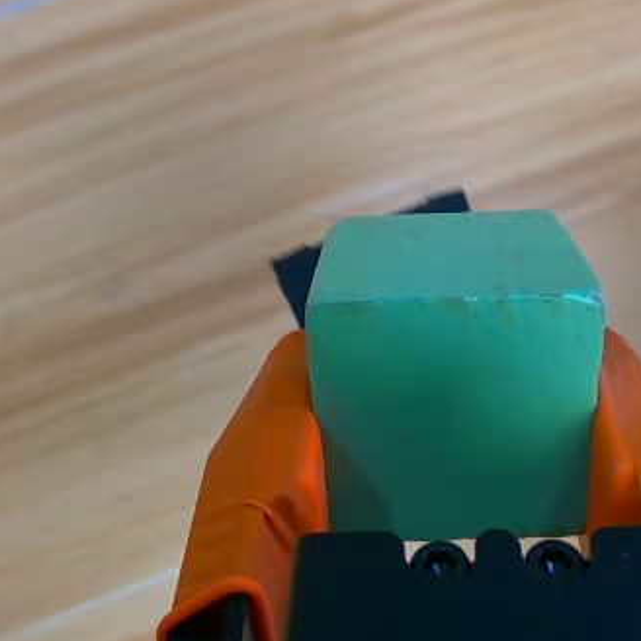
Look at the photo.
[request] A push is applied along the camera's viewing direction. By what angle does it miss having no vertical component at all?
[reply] approx. 82°
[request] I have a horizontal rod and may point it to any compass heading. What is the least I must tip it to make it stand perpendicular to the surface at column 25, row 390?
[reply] approx. 90°
